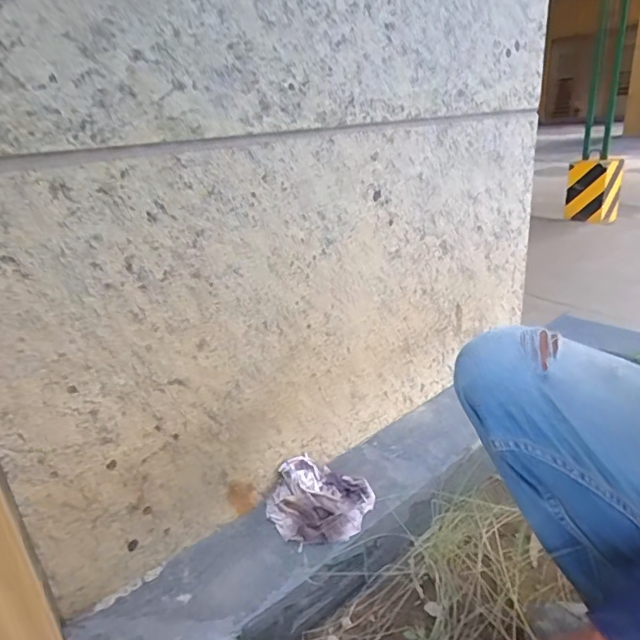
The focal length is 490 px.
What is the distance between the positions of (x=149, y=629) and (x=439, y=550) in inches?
15.69

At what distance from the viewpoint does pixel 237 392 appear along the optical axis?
0.67 meters

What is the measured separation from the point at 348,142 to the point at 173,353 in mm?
375

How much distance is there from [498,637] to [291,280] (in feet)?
1.79

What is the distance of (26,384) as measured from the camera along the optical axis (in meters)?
0.49

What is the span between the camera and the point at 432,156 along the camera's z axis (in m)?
0.81

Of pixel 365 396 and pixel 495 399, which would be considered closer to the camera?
pixel 495 399

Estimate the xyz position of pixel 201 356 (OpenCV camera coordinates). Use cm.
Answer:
(-15.1, 4.7, 62.0)

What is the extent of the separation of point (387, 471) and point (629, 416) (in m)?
0.44

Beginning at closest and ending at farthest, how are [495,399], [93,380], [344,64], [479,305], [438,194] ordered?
[495,399] < [93,380] < [344,64] < [438,194] < [479,305]

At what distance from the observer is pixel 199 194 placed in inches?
22.28

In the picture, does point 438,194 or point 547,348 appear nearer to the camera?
point 547,348

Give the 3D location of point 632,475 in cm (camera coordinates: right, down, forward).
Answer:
(26.5, 13.2, 41.3)

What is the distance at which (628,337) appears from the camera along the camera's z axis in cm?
111.7

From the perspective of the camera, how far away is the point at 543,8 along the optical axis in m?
0.90

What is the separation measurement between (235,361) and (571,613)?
20.82 inches

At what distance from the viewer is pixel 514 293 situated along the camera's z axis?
111.0cm

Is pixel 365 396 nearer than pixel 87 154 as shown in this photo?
No

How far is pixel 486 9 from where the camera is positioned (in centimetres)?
80.4

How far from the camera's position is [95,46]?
45.6cm

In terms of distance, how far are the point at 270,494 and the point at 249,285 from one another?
1.105 feet

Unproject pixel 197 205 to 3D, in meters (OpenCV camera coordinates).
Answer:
(-0.143, -0.133, 0.566)

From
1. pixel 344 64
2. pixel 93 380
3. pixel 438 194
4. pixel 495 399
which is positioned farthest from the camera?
pixel 438 194
